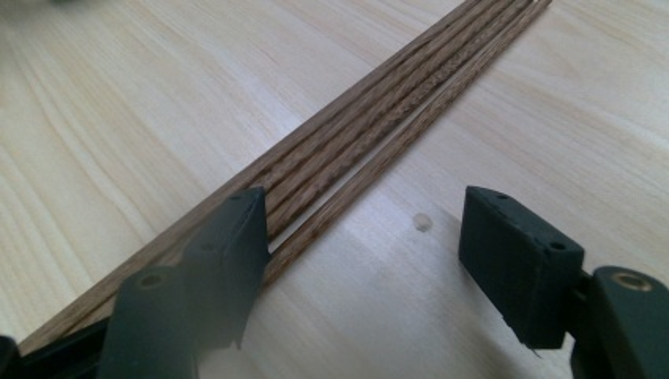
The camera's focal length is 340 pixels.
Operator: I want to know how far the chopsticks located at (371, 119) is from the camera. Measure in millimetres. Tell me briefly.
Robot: In camera coordinates, the chopsticks located at (371, 119) has a depth of 125 millimetres.
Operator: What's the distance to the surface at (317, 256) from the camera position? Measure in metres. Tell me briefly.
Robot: The distance from the camera to the surface at (317, 256) is 0.110 metres.
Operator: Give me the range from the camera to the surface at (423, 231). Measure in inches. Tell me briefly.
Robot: The surface at (423, 231) lies at roughly 4.4 inches from the camera.
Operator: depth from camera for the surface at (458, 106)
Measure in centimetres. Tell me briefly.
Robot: Looking through the camera, the surface at (458, 106) is about 13.0 centimetres away.
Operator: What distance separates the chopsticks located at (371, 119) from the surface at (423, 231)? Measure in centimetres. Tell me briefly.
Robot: Between the chopsticks located at (371, 119) and the surface at (423, 231), the distance is 4.4 centimetres.
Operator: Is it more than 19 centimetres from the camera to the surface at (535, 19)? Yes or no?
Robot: no
